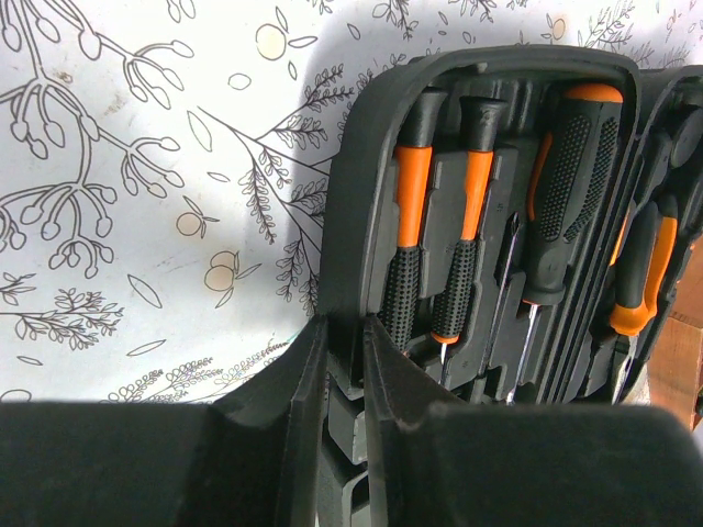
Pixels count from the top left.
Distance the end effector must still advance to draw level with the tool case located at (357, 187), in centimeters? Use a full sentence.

To be level with the tool case located at (357, 187), the gripper must still advance 1.6 cm.

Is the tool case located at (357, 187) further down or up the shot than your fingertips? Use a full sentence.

In the shot, the tool case located at (357, 187) appears further up.

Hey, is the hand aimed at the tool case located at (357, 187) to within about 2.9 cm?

no

